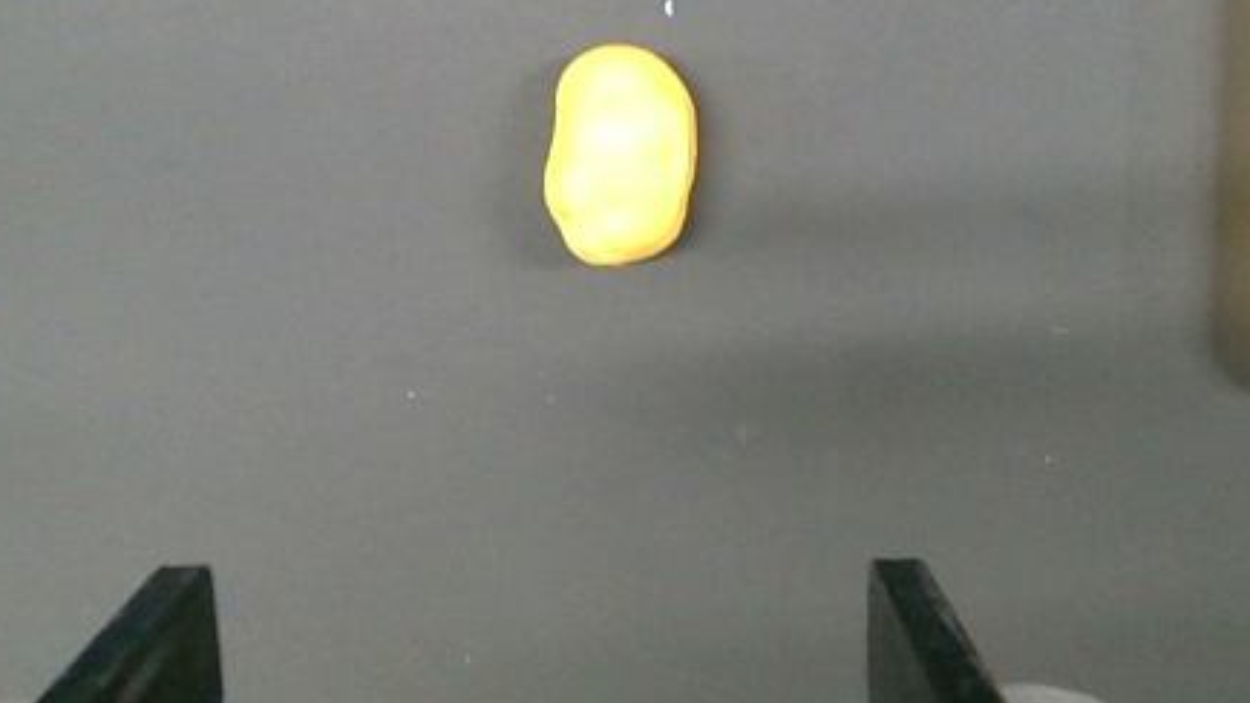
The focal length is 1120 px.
Not the length, the width: how wide is the potato @ (626, 154)? A rough figure will do. About 6 cm
How far away from the viewer does the potato @ (626, 154) sit? A rough figure will do. About 46 cm
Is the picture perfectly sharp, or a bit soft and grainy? A bit soft and grainy
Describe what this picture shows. A rounded, lumpy yellow object lies on a plain grey surface, with two dark gripper fingers at the bottom and parts of other objects at the right side.
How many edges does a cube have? Twelve
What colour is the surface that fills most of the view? Dark grey
